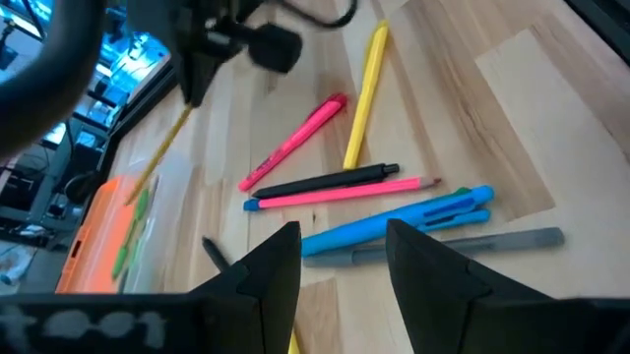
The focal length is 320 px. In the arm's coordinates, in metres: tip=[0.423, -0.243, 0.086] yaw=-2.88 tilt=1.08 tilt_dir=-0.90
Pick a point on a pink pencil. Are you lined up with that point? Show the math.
Pink pencil: at (416, 183)
Spot straight below the gripper: (436, 291)
Error right in the image ≈ 0.003 m
Error up in the image ≈ 0.063 m
Image right, in the arm's axes = (cos(yaw), sin(yaw)) = (cos(-2.88), sin(-2.88)) = (-0.966, -0.259)
Image up, in the arm's axes = (-sin(yaw), cos(yaw)) = (0.259, -0.966)
Move = error right · image right + error up · image up = 0.003 · (-0.966, -0.259) + 0.063 · (0.259, -0.966) = (0.013, -0.062) m
Target = tip + move = (0.423, -0.243) + (0.013, -0.062) = (0.436, -0.305) m
Length of the move = √(0.013² + (-0.062)²) = 0.063 m
Lined up (within 0.02 m)? 0.063 ≥ 0.02, so no
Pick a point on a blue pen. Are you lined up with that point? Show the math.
Blue pen: at (423, 212)
Spot straight below the gripper: (436, 291)
Error right in the image ≈ 0.005 m (as if seen from straight overhead; perspective puts the point's pixel left of the landing spot)
Error up in the image ≈ 0.039 m
Image right, in the arm's axes = (cos(yaw), sin(yaw)) = (cos(-2.88), sin(-2.88)) = (-0.966, -0.259)
Image up, in the arm's axes = (-sin(yaw), cos(yaw)) = (0.259, -0.966)
Move = error right · image right + error up · image up = 0.005 · (-0.966, -0.259) + 0.039 · (0.259, -0.966) = (0.005, -0.039) m
Target = tip + move = (0.423, -0.243) + (0.005, -0.039) = (0.428, -0.282) m
Length of the move = √(0.005² + (-0.039)²) = 0.039 m
Lined up (within 0.02 m)? 0.039 ≥ 0.02, so no
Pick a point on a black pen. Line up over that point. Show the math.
Black pen: at (372, 173)
Spot straight below the gripper: (436, 291)
Error right in the image ≈ -0.024 m
Error up in the image ≈ 0.080 m
Image right, in the arm's axes = (cos(yaw), sin(yaw)) = (cos(-2.88), sin(-2.88)) = (-0.966, -0.259)
Image up, in the arm's axes = (-sin(yaw), cos(yaw)) = (0.259, -0.966)
Move = error right · image right + error up · image up = -0.024 · (-0.966, -0.259) + 0.080 · (0.259, -0.966) = (0.044, -0.071) m
Target = tip + move = (0.423, -0.243) + (0.044, -0.071) = (0.467, -0.314) m
Length of the move = √(0.044² + (-0.071)²) = 0.084 m
Lined up before moving (within 0.02 m)? 0.084 ≥ 0.02, so no
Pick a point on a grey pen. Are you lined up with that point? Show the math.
Grey pen: at (545, 237)
Spot straight below the gripper: (436, 291)
Error right in the image ≈ 0.056 m
Error up in the image ≈ 0.014 m
Image right, in the arm's axes = (cos(yaw), sin(yaw)) = (cos(-2.88), sin(-2.88)) = (-0.966, -0.259)
Image up, in the arm's axes = (-sin(yaw), cos(yaw)) = (0.259, -0.966)
Move = error right · image right + error up · image up = 0.056 · (-0.966, -0.259) + 0.014 · (0.259, -0.966) = (-0.050, -0.028) m
Target = tip + move = (0.423, -0.243) + (-0.050, -0.028) = (0.373, -0.271) m
Length of the move = √((-0.050)² + (-0.028)²) = 0.057 m
Lined up (within 0.02 m)? 0.057 ≥ 0.02, so no
